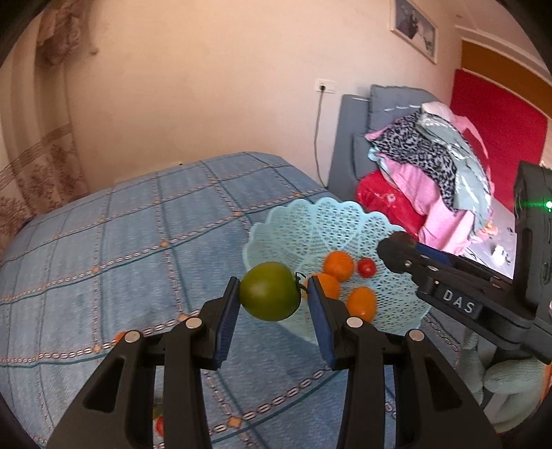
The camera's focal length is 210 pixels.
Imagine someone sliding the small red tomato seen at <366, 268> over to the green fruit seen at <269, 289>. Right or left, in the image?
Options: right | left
left

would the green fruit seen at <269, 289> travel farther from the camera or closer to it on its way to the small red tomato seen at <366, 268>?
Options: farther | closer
farther

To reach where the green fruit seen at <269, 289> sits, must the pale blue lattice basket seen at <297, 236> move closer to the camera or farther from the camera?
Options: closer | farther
closer

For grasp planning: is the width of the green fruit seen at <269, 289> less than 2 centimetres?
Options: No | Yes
No

